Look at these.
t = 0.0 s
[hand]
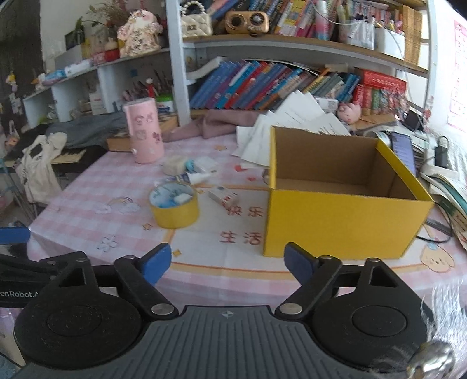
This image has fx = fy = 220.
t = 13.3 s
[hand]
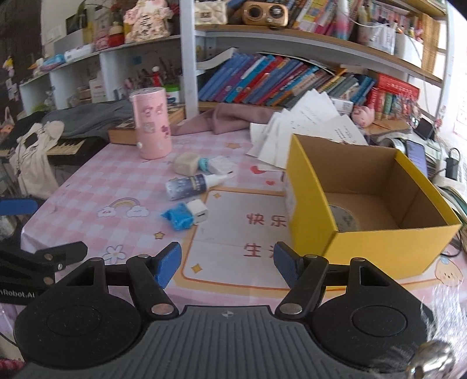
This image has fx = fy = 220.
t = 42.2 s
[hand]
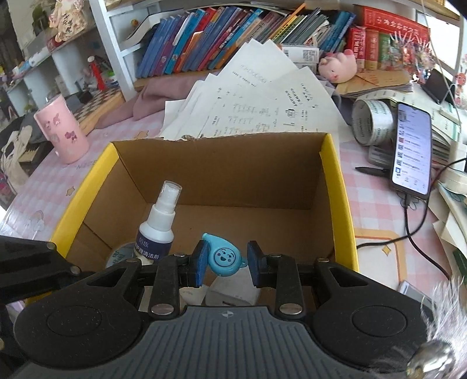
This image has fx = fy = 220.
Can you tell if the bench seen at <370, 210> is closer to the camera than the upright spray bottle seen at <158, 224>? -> No.
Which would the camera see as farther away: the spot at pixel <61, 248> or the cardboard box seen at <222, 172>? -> The cardboard box seen at <222, 172>.
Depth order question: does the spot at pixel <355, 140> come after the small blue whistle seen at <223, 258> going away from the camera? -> Yes.
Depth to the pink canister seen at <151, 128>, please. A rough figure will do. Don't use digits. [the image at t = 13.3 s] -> Forty-six centimetres.
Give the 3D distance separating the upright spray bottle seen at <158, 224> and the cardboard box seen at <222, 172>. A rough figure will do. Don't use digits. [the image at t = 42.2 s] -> Nine centimetres.
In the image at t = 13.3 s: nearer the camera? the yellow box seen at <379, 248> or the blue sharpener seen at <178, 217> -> The yellow box.
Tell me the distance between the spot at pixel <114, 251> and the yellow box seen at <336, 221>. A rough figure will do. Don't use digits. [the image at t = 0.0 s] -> Thirty-three centimetres.
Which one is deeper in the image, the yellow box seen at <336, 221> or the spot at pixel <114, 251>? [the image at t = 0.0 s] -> The spot at pixel <114, 251>.
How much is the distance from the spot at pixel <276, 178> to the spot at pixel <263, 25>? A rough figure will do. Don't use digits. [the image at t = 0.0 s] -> Fifty-three centimetres.
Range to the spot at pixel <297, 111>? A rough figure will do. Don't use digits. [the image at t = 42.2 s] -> Forty centimetres.
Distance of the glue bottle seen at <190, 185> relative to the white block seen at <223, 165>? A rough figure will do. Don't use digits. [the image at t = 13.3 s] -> Nine centimetres.
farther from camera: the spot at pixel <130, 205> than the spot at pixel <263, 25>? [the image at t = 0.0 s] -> No.
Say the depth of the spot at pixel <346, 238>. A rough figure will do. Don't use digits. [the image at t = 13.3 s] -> Eighteen centimetres.
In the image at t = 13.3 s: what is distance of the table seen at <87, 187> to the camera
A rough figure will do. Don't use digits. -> Forty-two centimetres.
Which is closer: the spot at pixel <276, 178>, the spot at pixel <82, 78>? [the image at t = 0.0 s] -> The spot at pixel <276, 178>.
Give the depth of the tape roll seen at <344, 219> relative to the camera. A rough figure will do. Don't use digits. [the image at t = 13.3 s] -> Thirty-one centimetres.
